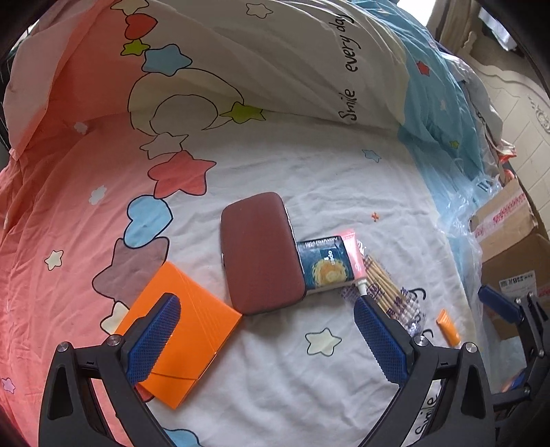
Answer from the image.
Would the maroon case at (264, 276) be narrow enough for fingers opened to 4 centimetres? True or false?
False.
What 3D move in camera directions (left/right, up/down, forward/back) takes the orange box at (207, 322) to the position of the maroon case at (264, 276)? Use cm. No need to be exact. Count right and down and forward as positive.
[4, -3, 2]
